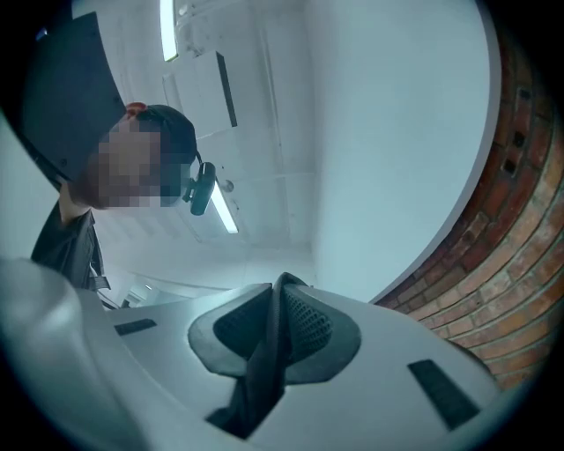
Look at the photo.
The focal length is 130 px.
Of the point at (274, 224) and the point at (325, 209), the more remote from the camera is the point at (274, 224).
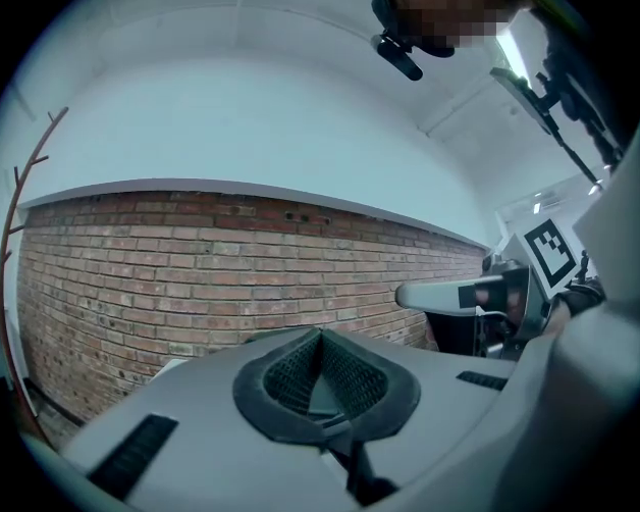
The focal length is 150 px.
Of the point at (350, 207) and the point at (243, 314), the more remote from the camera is the point at (350, 207).
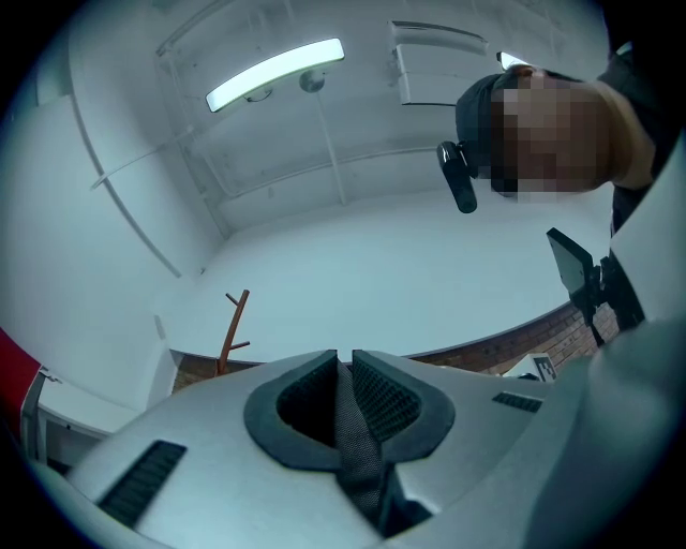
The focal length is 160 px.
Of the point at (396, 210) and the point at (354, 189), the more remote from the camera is the point at (354, 189).
